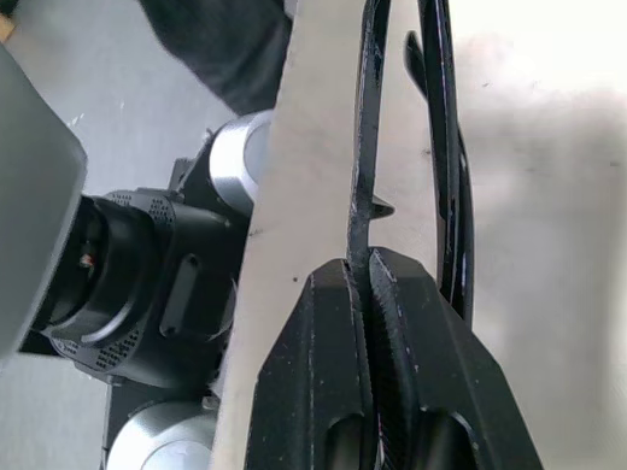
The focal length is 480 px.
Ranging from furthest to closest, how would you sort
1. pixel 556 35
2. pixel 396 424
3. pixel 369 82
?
1. pixel 556 35
2. pixel 369 82
3. pixel 396 424

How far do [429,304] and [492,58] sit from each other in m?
0.10

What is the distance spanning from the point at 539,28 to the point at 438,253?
82mm

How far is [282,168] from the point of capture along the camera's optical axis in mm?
167

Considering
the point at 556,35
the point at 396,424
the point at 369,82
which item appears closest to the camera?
the point at 396,424

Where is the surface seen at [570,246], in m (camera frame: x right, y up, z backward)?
(0.063, -0.003, -0.116)

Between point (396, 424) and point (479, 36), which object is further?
point (479, 36)

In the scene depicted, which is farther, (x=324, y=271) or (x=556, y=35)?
(x=556, y=35)

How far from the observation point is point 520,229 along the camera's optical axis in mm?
122

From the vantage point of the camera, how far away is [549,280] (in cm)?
11.6

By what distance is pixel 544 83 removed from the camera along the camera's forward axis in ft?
0.43

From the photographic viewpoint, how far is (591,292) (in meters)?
0.11

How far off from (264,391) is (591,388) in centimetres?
8.3

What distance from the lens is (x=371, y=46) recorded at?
0.318ft

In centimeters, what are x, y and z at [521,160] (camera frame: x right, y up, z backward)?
(5.6, 2.0, -12.7)

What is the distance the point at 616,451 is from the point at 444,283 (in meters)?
0.05

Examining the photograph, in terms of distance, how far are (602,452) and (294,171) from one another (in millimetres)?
116

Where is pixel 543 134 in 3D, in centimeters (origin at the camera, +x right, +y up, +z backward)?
(6.1, 2.7, -12.7)

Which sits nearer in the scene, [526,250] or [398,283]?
[398,283]

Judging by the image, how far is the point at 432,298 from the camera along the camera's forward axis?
0.07 metres

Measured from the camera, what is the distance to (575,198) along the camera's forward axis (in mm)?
118

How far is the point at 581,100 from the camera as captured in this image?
125mm
